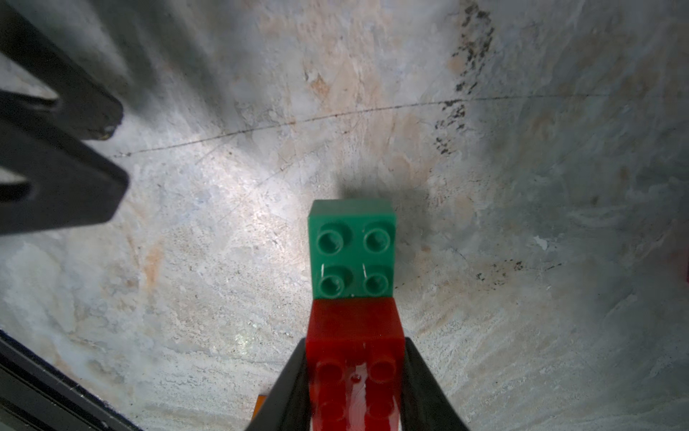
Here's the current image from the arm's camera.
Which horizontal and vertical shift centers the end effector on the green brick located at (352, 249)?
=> right 0.0 inches / up 1.5 inches
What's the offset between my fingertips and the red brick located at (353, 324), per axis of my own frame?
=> right 0.0 inches / up 0.8 inches / back 0.2 inches
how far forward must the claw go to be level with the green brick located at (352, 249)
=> 0.4 inches
